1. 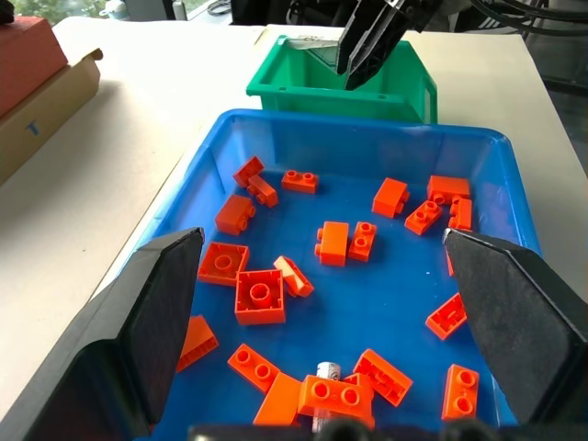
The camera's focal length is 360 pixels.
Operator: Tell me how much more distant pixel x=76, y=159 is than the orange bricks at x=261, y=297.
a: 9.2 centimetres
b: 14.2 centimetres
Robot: b
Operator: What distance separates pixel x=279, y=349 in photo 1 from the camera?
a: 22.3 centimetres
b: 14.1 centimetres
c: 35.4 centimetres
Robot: a
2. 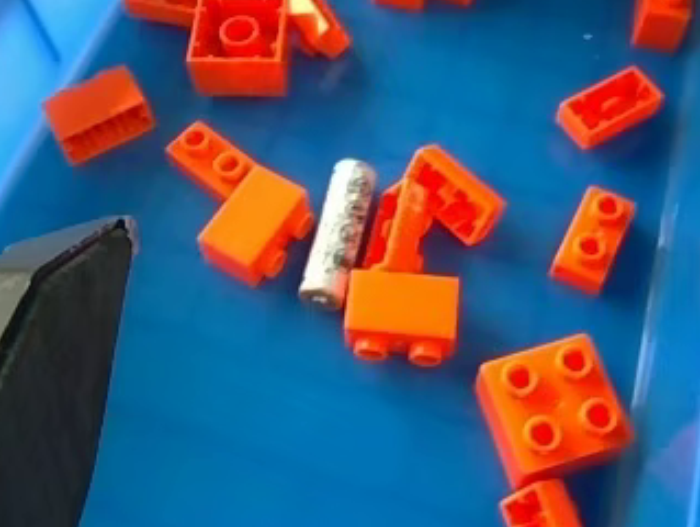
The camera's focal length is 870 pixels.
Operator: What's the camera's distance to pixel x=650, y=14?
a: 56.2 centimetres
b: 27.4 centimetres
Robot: b
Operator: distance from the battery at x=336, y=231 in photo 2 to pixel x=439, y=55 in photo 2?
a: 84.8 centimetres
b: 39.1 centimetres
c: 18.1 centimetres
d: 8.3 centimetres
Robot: d
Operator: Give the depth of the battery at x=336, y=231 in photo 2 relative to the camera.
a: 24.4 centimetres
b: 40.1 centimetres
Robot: a
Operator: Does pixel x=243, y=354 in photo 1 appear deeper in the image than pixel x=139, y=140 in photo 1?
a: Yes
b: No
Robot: b
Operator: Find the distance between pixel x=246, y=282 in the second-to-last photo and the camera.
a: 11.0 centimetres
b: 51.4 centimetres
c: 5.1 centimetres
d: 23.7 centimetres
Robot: d
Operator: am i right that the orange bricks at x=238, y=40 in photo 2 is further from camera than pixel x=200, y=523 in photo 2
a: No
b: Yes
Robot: b
